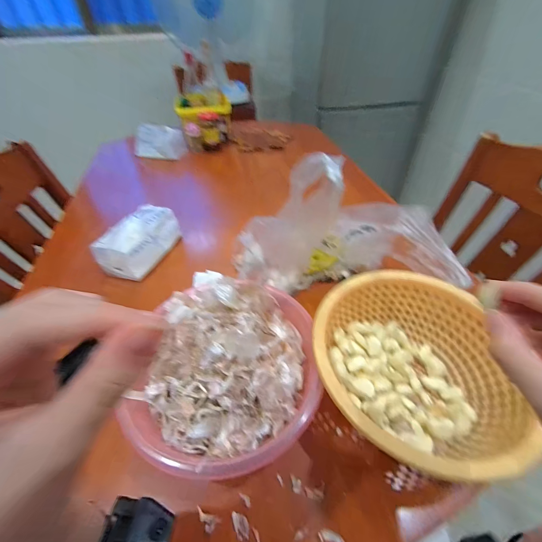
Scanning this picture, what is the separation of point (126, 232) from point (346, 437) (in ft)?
1.61

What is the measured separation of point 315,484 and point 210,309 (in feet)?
0.78

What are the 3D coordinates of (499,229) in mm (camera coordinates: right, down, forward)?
(572, -103, 676)

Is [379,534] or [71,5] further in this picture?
[71,5]

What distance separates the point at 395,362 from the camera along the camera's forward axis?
366 mm

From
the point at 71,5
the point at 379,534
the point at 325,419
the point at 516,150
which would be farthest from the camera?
the point at 71,5

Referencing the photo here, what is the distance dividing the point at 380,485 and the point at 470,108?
1.55 meters

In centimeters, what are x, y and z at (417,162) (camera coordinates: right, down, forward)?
(86.4, -64.1, 158.7)

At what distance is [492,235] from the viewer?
2.265 feet

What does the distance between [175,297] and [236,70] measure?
1535 mm

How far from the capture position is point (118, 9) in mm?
1484

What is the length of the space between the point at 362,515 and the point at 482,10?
1742 mm

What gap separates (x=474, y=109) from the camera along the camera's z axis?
1195mm

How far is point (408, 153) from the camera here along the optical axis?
5.443 ft

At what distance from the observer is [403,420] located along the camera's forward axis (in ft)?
0.99

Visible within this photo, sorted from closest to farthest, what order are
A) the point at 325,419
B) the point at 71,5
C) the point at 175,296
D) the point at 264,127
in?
the point at 325,419 < the point at 175,296 < the point at 264,127 < the point at 71,5

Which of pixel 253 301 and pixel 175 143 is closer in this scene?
pixel 253 301

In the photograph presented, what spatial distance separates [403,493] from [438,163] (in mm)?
1571

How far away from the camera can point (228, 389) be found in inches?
12.77

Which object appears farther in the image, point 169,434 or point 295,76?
point 295,76

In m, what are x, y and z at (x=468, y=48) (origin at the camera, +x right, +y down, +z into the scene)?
(0.880, -0.992, 1.203)

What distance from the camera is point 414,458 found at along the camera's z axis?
0.794 ft

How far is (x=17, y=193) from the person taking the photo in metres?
0.65
